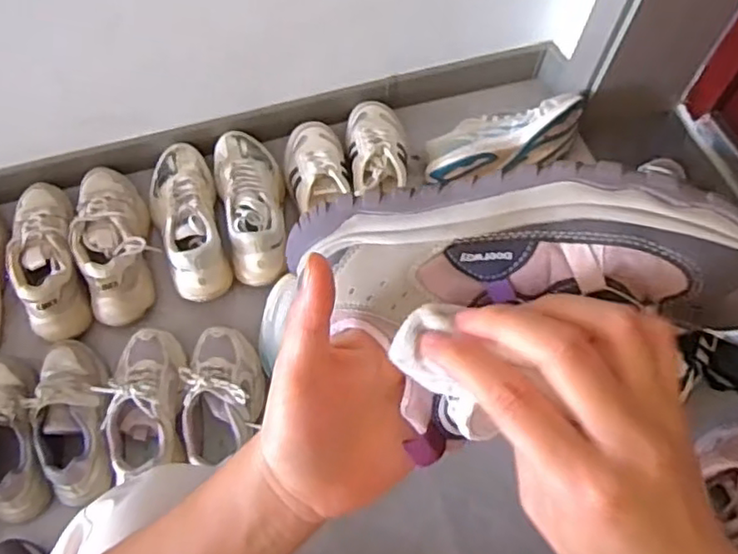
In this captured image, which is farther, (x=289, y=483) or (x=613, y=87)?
(x=613, y=87)

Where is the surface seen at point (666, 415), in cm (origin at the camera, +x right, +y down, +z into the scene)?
(10.9, 5.1, 26.1)

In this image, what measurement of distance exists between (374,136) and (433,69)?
0.194m

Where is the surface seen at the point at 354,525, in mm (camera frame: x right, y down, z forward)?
(-20, 302, 808)

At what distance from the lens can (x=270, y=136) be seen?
1054mm

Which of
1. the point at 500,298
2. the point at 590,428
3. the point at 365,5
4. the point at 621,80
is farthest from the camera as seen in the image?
the point at 621,80

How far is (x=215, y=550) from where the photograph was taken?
315 mm

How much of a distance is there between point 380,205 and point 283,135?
760 millimetres

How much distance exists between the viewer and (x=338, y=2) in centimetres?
94.5

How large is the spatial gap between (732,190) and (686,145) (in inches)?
3.91

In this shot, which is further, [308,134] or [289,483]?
[308,134]

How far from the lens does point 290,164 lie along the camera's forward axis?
100.5cm

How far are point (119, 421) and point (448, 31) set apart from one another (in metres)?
0.758

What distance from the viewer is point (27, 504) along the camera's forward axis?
76.0cm

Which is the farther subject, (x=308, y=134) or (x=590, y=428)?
(x=308, y=134)

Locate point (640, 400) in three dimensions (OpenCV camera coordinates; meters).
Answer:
(0.098, 0.045, 0.256)

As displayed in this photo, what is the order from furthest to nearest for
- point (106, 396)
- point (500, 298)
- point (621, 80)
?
point (621, 80) → point (106, 396) → point (500, 298)

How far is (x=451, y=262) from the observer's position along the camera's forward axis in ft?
1.007

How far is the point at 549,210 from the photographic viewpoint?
0.972ft

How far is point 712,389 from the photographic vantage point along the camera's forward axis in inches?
35.67

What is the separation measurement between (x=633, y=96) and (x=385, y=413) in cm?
95.1

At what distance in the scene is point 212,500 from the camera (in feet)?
1.044

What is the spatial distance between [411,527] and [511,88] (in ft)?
2.369
